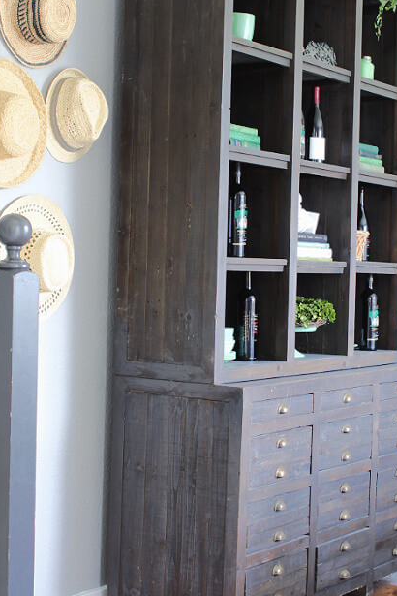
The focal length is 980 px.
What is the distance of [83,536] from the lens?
3316mm

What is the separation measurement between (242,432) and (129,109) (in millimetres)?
1141

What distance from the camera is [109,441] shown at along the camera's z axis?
11.2ft

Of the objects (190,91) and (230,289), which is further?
(230,289)

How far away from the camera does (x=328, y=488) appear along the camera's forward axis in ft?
11.4

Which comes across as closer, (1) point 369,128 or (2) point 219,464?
(2) point 219,464

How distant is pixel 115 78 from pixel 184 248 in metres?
0.68

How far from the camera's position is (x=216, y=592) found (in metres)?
3.03

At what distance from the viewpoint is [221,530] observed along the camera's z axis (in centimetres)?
303

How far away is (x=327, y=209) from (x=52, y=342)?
4.12 feet

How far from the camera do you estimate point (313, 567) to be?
3.37 metres

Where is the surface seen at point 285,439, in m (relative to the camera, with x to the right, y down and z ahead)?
(0.28, 0.46, 3.21)

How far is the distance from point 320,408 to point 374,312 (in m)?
0.81

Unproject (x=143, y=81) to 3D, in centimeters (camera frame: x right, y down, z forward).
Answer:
(-18, -72, 325)

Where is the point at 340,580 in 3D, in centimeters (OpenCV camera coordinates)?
(51, 101, 353)

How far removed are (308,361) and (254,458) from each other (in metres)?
0.53

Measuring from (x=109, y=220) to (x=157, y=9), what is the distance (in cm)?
72

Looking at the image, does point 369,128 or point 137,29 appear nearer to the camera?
point 137,29

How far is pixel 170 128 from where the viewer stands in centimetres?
317

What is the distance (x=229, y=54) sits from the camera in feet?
10.1

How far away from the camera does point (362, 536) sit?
3664 mm
